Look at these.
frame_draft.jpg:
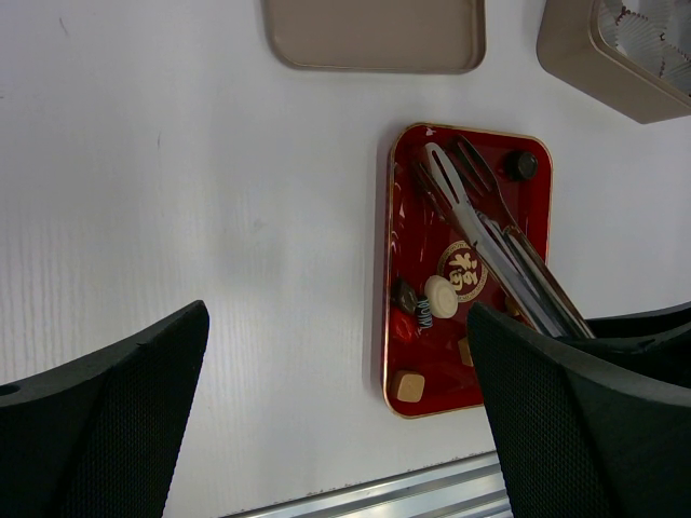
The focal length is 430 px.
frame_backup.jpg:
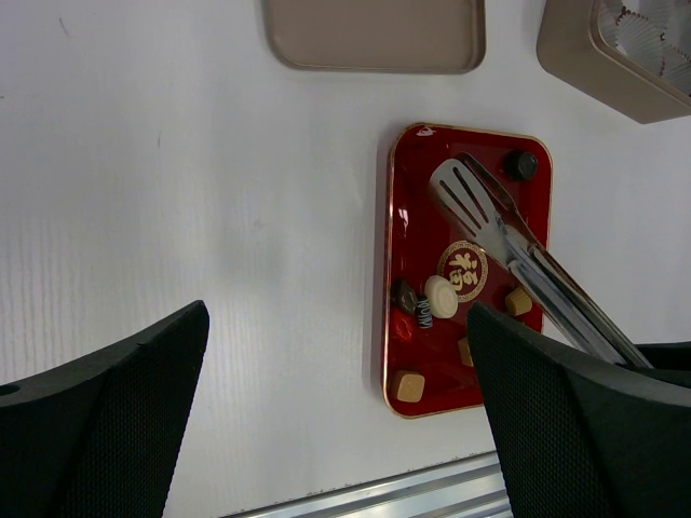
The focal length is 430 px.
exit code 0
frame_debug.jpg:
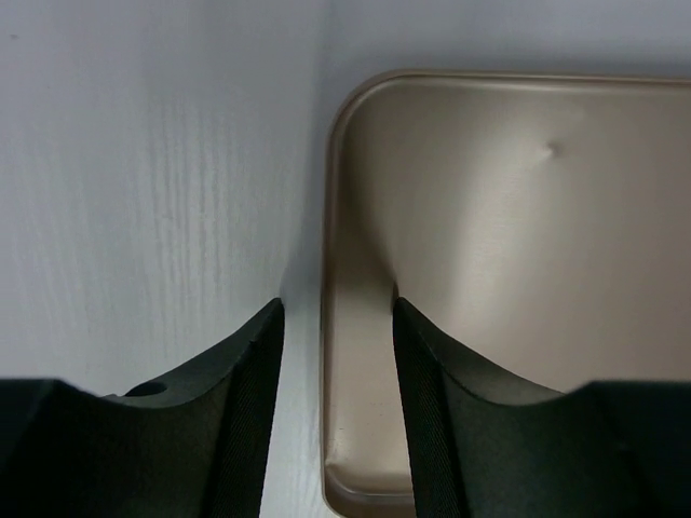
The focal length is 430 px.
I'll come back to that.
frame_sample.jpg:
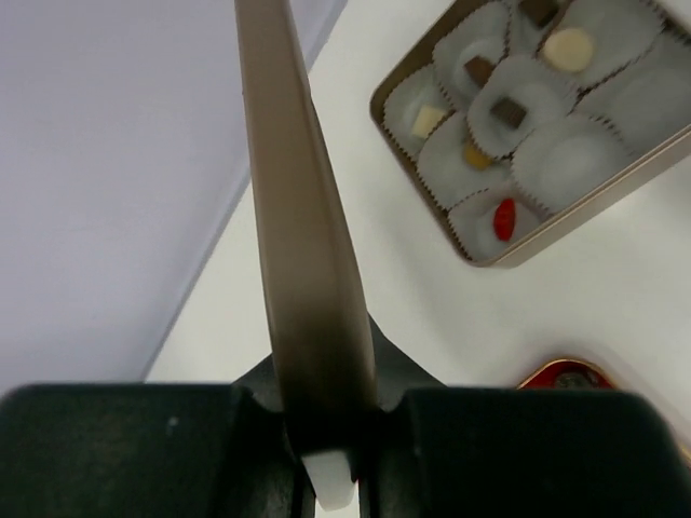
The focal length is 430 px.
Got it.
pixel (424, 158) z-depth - 36.5cm
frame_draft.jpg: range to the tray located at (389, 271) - 33.8cm
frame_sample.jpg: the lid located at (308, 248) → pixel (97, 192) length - 50.9cm
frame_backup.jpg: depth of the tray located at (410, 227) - 35.1cm
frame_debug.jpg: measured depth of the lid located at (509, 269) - 14.9cm
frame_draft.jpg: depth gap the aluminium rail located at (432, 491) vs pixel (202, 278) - 9.4cm
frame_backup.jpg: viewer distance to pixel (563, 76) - 39.6cm
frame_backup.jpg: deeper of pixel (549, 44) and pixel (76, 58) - Pixel (549, 44)
